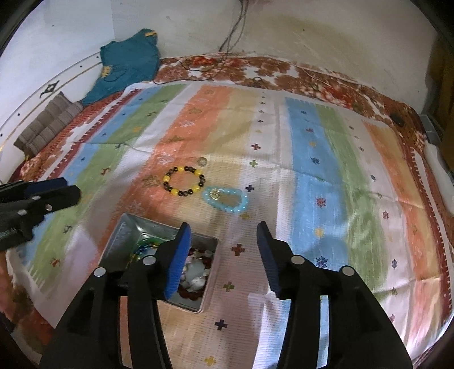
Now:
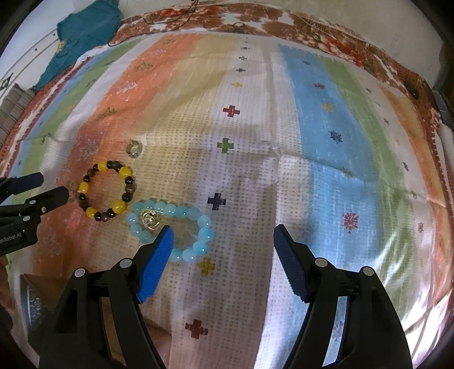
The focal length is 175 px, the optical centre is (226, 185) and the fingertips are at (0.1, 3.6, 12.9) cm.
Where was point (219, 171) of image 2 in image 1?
[250, 175]
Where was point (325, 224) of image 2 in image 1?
[304, 201]
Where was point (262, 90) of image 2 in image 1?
[272, 135]
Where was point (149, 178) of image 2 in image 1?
[213, 176]
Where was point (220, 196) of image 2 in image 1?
[251, 186]
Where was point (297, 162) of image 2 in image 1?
[289, 172]
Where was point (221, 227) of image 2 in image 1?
[252, 199]
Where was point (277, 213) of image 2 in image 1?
[279, 194]
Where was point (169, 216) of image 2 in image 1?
[225, 193]
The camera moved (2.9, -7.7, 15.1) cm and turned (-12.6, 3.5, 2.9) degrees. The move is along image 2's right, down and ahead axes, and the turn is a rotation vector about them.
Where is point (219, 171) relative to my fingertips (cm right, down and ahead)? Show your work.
Match in image 1: (250, 175)
Lens distortion: small
With the camera's turn undone = (250, 175) rotated by (12.6, -3.5, -2.9) degrees = (238, 134)
Disparity in y = 134 − 171 = -37 px
Pixels from centre = 134 − 185 = -51 px
Depth = (focal length × move down − pixels from centre × move ahead) ÷ disparity = (175 × (-7.7) − (-51) × 15.1) ÷ (-37) = (-1347.5 − (-770.1)) ÷ (-37) = -577.4 ÷ (-37) = 15.6 cm
Right of the camera = (x − centre x) × depth ÷ focal length = (219 − 226) × 15.6 ÷ 175 = -0.6 cm
Down from the camera = (y − centre y) × depth ÷ focal length = (171 − 185) × 15.6 ÷ 175 = -1.2 cm
From the fingertips = (right, down, depth) − fingertips = (-0.6, -1.2, 15.6) − (0.1, 3.6, 12.9) = (-0.7, -4.8, 2.7) cm
Is that point where the fingertips would close? no
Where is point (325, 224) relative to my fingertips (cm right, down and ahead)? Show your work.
Match in image 1: (304, 201)
Lens distortion: large, but it has little effect on this depth
With the camera's turn undone = (304, 201) rotated by (12.6, -3.5, -2.9) degrees = (292, 159)
Disparity in y = 159 − 224 = -65 px
Pixels from centre = 159 − 185 = -26 px
Depth = (focal length × move down − pixels from centre × move ahead) ÷ disparity = (175 × (-7.7) − (-26) × 15.1) ÷ (-65) = (-1347.5 − (-392.6)) ÷ (-65) = -954.9 ÷ (-65) = 14.7 cm
Right of the camera ≈ 9.5 cm
Down from the camera ≈ 3.8 cm
From the fingertips = (right, down, depth) − fingertips = (9.5, 3.8, 14.7) − (0.1, 3.6, 12.9) = (9.4, 0.2, 1.8) cm
Is that point where the fingertips would close? no
